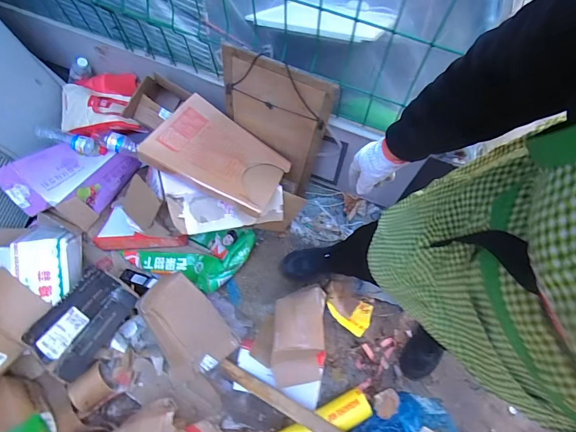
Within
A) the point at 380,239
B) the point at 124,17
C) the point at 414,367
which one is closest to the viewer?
the point at 380,239

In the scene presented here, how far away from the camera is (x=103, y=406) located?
1.161 meters

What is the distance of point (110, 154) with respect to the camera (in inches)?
50.79

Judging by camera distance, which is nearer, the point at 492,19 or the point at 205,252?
the point at 492,19

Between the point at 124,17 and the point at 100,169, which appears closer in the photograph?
the point at 124,17

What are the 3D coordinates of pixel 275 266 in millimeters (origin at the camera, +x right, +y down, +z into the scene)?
(-45, 184, 1331)

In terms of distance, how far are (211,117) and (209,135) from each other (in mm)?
58

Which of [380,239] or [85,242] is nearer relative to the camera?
[380,239]

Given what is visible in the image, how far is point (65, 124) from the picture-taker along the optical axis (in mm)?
1272

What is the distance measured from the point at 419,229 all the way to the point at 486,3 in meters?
0.391

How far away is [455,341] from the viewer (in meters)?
0.588

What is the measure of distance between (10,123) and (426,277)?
4.236 feet

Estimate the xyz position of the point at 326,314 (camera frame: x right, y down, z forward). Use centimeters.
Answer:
(13.5, 34.1, 126.7)

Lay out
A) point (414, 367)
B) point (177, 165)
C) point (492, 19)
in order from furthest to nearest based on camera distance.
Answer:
point (414, 367) > point (177, 165) > point (492, 19)

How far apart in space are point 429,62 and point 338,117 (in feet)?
1.118

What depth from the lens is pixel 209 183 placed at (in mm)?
926

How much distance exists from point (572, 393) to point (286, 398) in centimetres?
90.9

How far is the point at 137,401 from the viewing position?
3.841ft

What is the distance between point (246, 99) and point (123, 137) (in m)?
0.542

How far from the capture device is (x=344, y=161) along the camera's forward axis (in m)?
1.202

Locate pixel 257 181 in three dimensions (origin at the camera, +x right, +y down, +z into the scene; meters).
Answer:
(-0.088, -0.102, 1.026)

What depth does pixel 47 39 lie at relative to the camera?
4.270 feet

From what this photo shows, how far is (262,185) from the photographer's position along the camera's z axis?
3.354 feet
